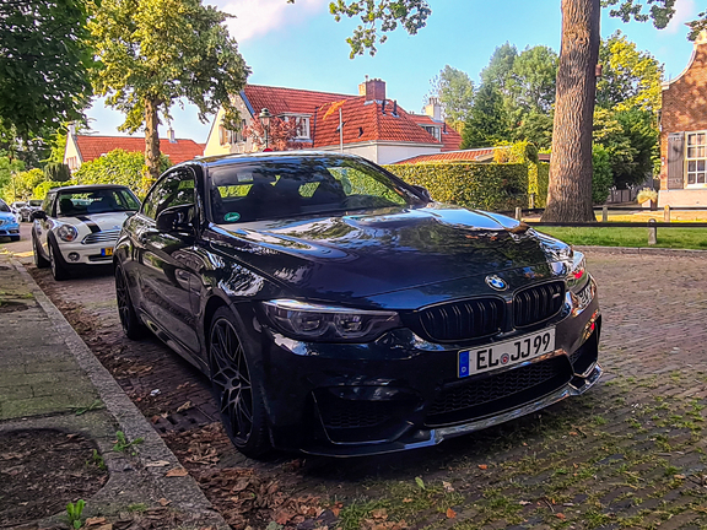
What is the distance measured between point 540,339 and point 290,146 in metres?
38.0

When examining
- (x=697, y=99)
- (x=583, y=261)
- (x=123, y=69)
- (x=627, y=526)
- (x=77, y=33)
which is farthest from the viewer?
(x=123, y=69)

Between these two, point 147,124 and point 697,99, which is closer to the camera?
point 697,99

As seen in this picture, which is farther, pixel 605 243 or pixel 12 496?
pixel 605 243

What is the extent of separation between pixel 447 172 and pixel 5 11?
2116cm

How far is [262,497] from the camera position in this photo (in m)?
3.14

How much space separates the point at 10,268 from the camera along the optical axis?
13902mm

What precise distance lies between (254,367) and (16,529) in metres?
1.23

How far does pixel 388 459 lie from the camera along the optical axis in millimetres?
3475

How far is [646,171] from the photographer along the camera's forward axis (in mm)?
49738

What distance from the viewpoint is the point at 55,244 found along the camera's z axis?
11.6m

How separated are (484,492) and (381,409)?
600 mm

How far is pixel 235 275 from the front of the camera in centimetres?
357

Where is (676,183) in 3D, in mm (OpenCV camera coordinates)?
(12588, -3177, 25853)

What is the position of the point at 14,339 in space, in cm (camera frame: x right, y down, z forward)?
(-345, 75, 668)

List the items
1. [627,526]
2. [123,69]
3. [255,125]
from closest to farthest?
[627,526] < [123,69] < [255,125]

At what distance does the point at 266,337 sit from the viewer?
3203mm

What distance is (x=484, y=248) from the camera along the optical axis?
3536mm

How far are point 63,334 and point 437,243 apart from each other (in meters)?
4.85

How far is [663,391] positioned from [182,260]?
326 centimetres

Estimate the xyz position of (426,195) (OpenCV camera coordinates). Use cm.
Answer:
(58, -55, 525)

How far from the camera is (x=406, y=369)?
3010 mm

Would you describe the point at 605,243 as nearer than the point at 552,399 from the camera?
No
